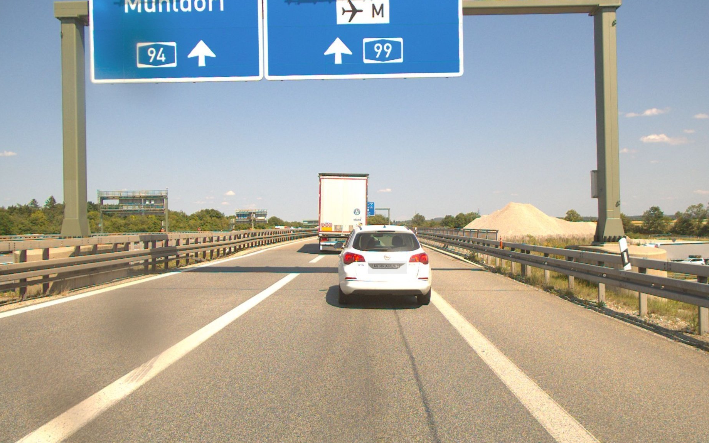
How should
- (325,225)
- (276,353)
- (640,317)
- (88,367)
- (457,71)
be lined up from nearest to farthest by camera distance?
(88,367) → (276,353) → (640,317) → (457,71) → (325,225)

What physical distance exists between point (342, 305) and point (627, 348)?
5.04 meters

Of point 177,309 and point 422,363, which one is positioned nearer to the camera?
point 422,363

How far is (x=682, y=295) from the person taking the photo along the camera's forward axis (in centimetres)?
905

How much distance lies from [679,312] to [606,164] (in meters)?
5.95

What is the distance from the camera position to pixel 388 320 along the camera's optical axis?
9839mm

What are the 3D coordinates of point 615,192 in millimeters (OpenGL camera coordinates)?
(7024, 748, -16651)

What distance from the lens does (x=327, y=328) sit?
9.02 m

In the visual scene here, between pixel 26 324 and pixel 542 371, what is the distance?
764cm

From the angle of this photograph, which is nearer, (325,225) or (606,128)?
(606,128)

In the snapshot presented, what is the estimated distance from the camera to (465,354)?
7.29m

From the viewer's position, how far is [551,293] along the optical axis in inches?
534

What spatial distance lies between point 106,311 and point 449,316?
593cm

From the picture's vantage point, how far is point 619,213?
1665 cm

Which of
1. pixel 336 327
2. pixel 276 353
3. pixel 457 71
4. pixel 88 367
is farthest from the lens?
pixel 457 71

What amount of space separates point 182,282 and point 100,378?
1038 cm

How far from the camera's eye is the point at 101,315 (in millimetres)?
10357

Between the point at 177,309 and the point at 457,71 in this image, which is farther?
the point at 457,71

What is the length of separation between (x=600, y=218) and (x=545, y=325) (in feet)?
29.6

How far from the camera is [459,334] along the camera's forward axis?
8.71m

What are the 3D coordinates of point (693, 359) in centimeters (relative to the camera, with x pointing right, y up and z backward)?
(380, -148, -694)

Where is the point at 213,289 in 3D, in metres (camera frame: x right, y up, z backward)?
(-3.26, -1.51, -14.45)

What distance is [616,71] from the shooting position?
1596cm
